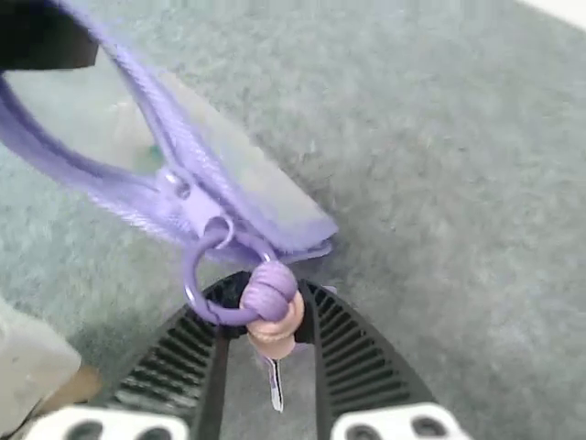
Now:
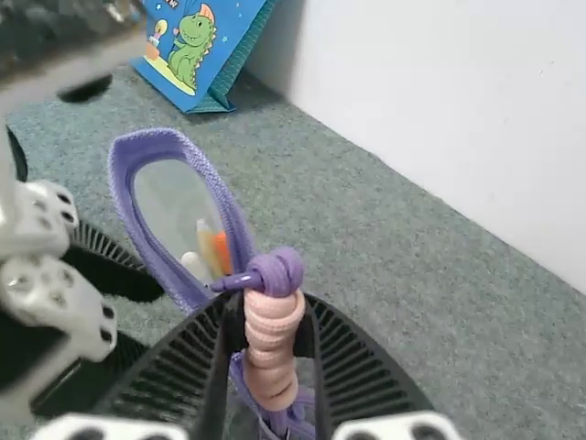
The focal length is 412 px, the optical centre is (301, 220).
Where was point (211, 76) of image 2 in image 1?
out of view
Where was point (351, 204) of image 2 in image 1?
[395, 33]
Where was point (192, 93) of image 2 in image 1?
out of view
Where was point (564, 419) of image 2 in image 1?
out of view
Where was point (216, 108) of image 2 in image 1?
out of view
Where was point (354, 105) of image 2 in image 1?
out of view
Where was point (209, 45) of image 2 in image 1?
out of view
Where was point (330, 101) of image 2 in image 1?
out of view
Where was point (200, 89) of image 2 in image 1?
out of view
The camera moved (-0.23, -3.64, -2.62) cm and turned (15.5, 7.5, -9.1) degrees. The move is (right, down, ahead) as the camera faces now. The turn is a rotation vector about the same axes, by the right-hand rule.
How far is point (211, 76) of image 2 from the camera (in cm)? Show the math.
In image 1: out of view, so can't triangulate
Depth ≈ 53.7 cm
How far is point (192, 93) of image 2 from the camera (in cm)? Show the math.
In image 1: out of view, so can't triangulate
Depth ≈ 54.7 cm
